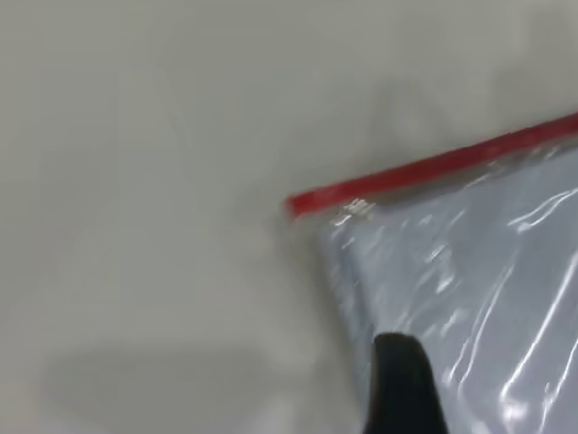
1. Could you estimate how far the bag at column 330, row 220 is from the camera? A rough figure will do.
36 cm
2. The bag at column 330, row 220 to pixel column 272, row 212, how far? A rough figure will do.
3 cm
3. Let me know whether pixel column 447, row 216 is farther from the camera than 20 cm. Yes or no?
Yes
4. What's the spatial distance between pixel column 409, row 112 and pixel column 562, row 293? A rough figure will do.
11 cm
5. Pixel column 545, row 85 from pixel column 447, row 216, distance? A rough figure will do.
10 cm
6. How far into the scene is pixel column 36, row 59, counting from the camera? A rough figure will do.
36 cm
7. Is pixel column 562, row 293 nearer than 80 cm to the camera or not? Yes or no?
Yes
